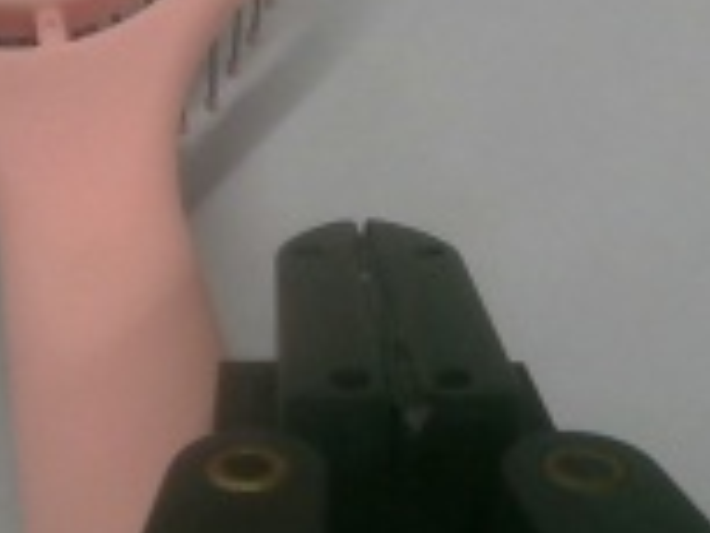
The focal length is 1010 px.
[request] Camera-to-brush handle at (90, 298) range?
[reply] 101 mm
[request] What is the true 3D distance from the brush handle at (90, 298) to the point at (531, 498)?
[reply] 51 mm
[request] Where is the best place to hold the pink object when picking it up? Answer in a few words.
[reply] Around its smooth handle
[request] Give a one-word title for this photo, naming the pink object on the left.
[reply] Hairbrush
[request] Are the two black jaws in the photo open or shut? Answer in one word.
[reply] Shut
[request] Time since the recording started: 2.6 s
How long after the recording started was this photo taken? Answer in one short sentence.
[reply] It was taken 2.6 seconds after the recording started.
